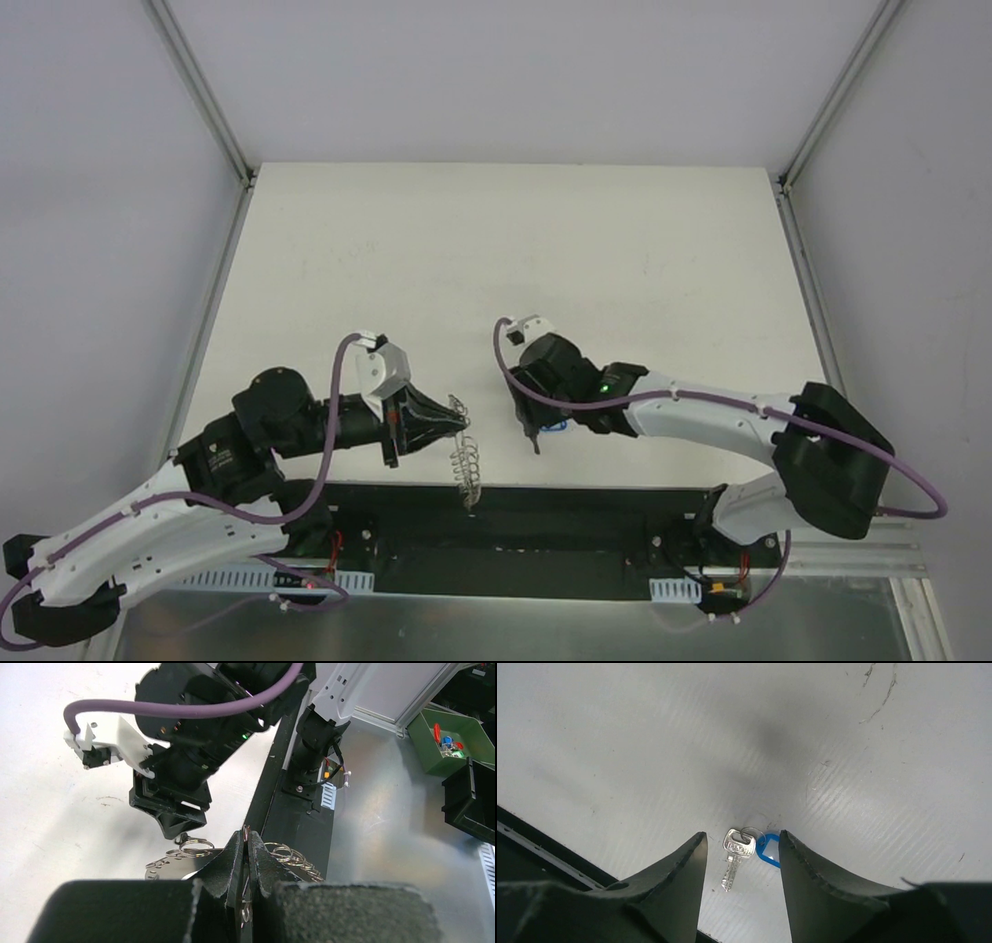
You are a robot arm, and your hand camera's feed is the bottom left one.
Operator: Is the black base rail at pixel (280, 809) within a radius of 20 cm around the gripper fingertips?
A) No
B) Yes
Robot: A
